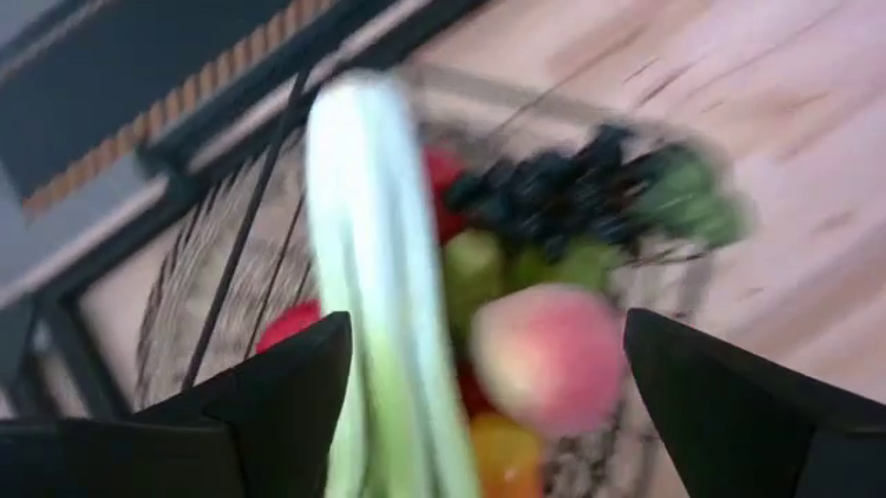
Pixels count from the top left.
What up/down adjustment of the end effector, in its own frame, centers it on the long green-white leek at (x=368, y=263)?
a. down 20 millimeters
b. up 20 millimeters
a.
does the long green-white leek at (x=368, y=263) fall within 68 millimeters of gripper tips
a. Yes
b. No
b.
